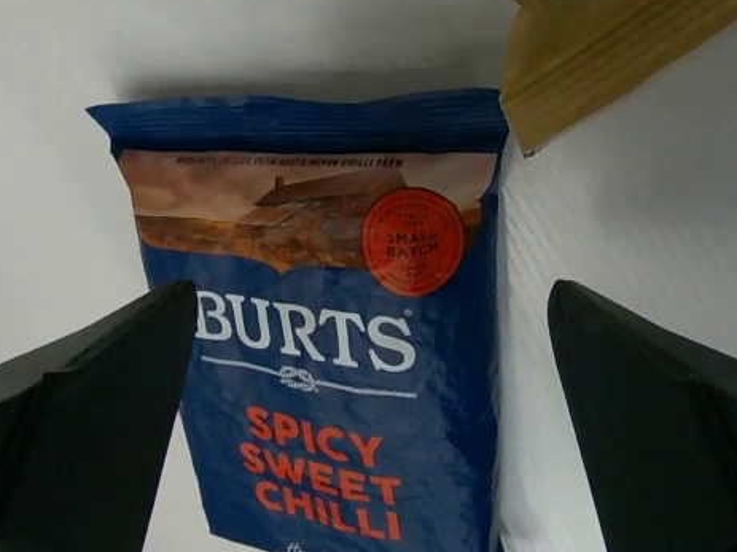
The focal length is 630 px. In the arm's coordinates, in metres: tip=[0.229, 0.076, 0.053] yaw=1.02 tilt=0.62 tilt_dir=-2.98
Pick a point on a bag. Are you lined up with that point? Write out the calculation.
Bag: pixel (330, 231)
Spot straight below the gripper: (404, 257)
Offset right in the image ≈ -0.022 m
Offset up in the image ≈ 0.004 m
Image right, in the arm's axes = (cos(yaw), sin(yaw)) = (cos(1.02), sin(1.02)) = (0.523, 0.852)
Image up, in the arm's axes = (-sin(yaw), cos(yaw)) = (-0.852, 0.523)
Move = offset right · image right + offset up · image up = -0.022 · (0.523, 0.852) + 0.004 · (-0.852, 0.523) = (-0.015, -0.017) m
Target = tip + move = (0.229, 0.076) + (-0.015, -0.017) = (0.214, 0.059) m
Distance to move = √((-0.015)² + (-0.017)²) = 0.023 m
Lined up (within 0.02 m)? 0.023 ≥ 0.02, so no
